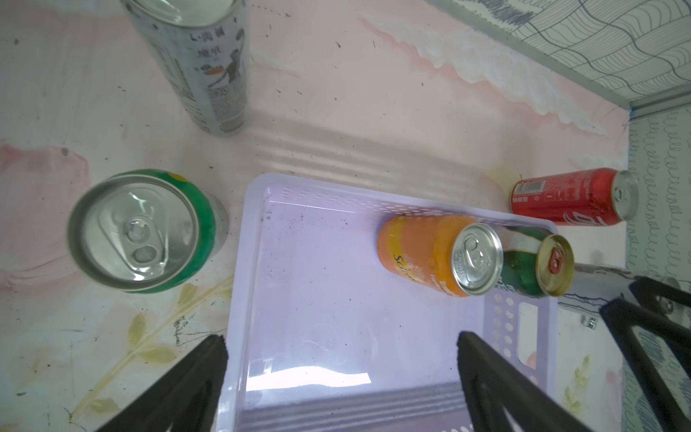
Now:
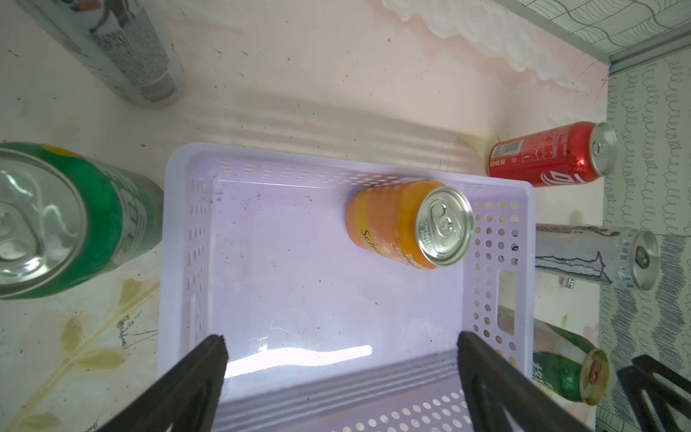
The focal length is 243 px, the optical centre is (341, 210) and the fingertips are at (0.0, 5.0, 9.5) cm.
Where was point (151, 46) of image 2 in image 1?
[241, 93]
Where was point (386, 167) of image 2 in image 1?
[424, 201]
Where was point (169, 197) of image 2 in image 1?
[246, 217]
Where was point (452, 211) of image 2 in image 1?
[483, 246]
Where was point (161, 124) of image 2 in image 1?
[227, 150]
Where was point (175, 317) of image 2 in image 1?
[242, 321]
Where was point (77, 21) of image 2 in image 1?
[203, 80]
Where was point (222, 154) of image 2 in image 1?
[290, 184]
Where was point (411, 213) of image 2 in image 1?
[448, 244]
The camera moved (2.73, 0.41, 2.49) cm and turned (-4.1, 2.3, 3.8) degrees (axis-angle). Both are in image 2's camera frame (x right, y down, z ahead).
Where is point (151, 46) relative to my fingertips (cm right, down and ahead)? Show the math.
Same point in image 1: (241, 93)
Lens distortion: small
Without the rotation = (241, 93) rotated by (4.1, -2.3, -3.8) degrees = (217, 76)
Parallax in x = 217 − 151 = 66 px
Pixels from centre = 217 − 341 = -124 px
Depth = (focal length × move right − pixels from centre × move ahead) / parallax = (243 × 2.73 − (-124) × 2.49) / 66 = (663.39 − (-308.76)) / 66 = 972.15 / 66 = 14.7 cm
Right of the camera ≈ -11.5 cm
Down from the camera ≈ -9.3 cm
From the fingertips = (right, down, depth) − fingertips = (-11.5, -9.3, 14.7) − (0.0, 5.0, 9.5) = (-11.5, -14.3, 5.2) cm
If I closed now, would that point be between the fingertips? no
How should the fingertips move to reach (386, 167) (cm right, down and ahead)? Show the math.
Same point in image 1: (424, 201)
Lens distortion: small
Without the rotation = (424, 201) rotated by (4.1, -2.3, -3.8) degrees = (412, 179)
Parallax in x = 412 − 386 = 26 px
Pixels from centre = 412 − 341 = 71 px
Depth = (focal length × move right − pixels from centre × move ahead) / parallax = (243 × 2.73 − 71 × 2.49) / 26 = (663.39 − 176.79) / 26 = 486.6 / 26 = 18.7 cm
Right of the camera ≈ 3.5 cm
Down from the camera ≈ -3.1 cm
From the fingertips = (right, down, depth) − fingertips = (3.5, -3.1, 18.7) − (0.0, 5.0, 9.5) = (3.5, -8.1, 9.2) cm
If I closed now, would that point be between the fingertips? no
